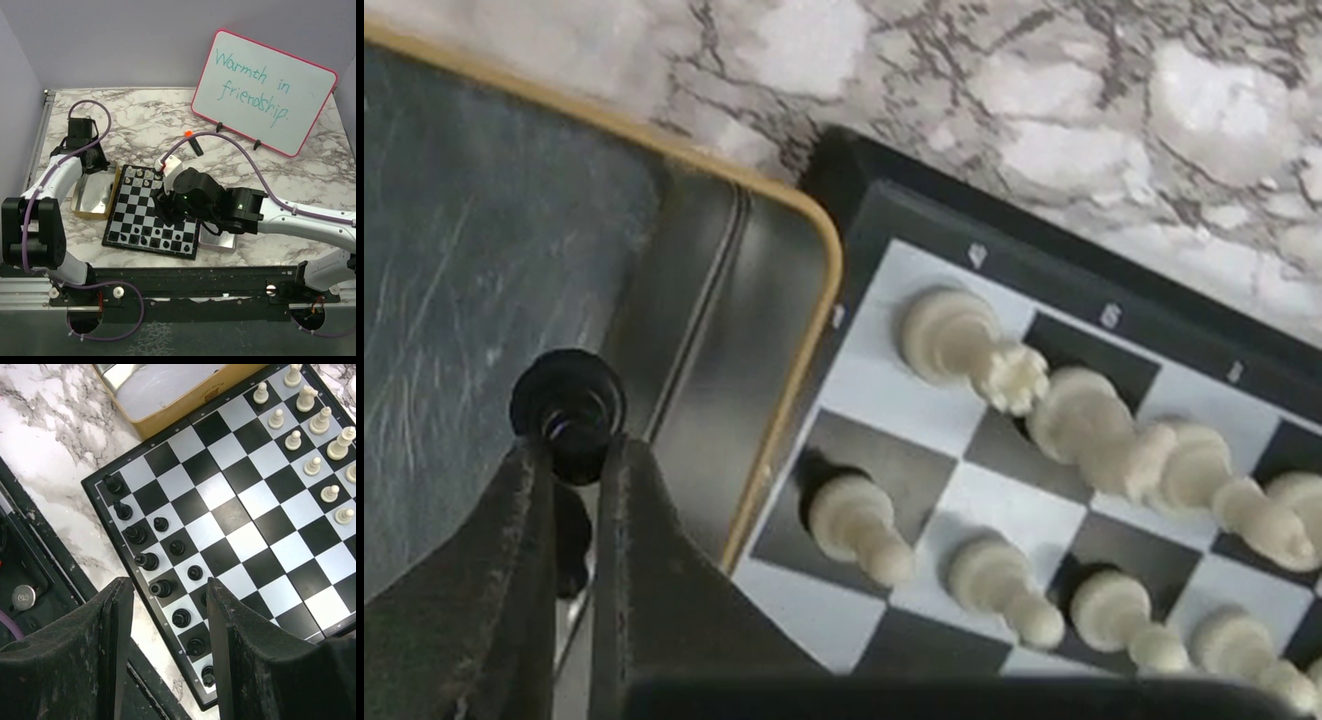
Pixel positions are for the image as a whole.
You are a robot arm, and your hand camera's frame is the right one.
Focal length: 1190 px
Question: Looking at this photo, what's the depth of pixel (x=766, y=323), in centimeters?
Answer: 20.3 centimeters

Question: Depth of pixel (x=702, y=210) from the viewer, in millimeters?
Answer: 213 millimeters

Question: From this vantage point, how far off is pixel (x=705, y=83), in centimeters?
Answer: 20.8 centimeters

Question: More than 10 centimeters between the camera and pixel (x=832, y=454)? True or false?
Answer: True

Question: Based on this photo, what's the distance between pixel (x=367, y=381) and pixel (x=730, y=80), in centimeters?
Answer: 8.3 centimeters

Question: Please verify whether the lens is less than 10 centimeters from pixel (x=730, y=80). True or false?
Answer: False

